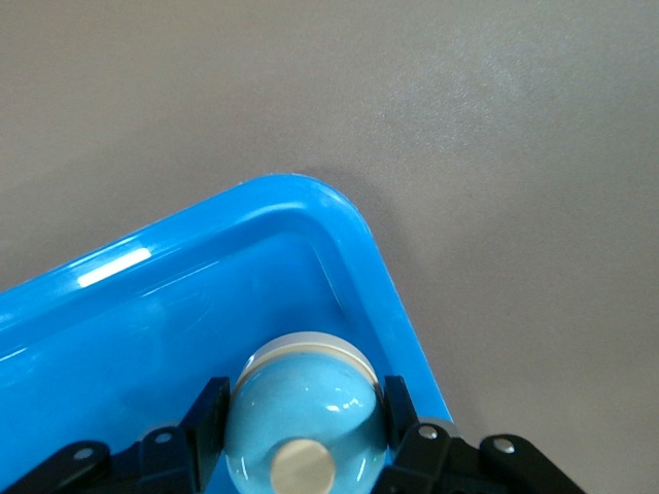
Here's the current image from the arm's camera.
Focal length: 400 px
Question: From this vantage point, how far off is the point at (183, 35)? (Unit: inches) Just the number.
Answer: 7.0

Question: Give me the direct distance from the blue bell at (310, 395) to the point at (183, 35). (Unit: inches) Just the number.
Answer: 6.4

Question: What depth would a depth sensor at the camera report for the blue bell at (310, 395)? (Unit: inches) Just the number.
Answer: 5.0

Question: I'm wondering how far the point at (246, 306) is from the point at (123, 93). (Unit: inches) Just the number.
Answer: 4.4

Question: please estimate depth for the point at (390, 240)
(Unit: inches) Just the number.
Answer: 7.4

